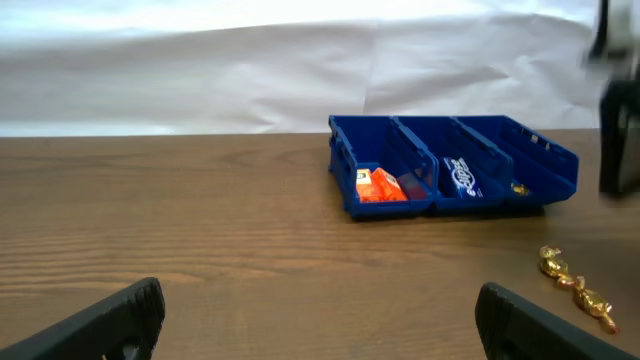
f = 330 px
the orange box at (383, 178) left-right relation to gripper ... right
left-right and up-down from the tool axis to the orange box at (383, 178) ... right 0.072 metres / down 0.112 metres
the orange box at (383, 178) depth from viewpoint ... 0.423 metres
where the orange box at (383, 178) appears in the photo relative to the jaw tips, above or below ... above
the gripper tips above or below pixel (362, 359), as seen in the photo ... above
